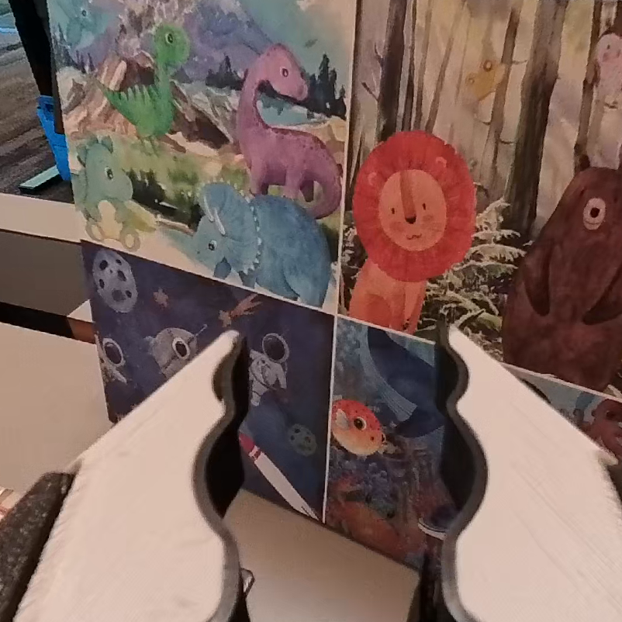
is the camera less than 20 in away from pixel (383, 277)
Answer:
yes
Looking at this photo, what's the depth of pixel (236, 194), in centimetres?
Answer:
approximately 26.1 cm
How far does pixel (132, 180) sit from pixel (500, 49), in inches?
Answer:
approximately 6.7 in
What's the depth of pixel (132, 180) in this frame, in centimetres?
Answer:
approximately 29.3 cm
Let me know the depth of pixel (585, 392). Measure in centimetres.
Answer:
approximately 20.0 cm
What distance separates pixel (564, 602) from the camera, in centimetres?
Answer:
approximately 6.6 cm
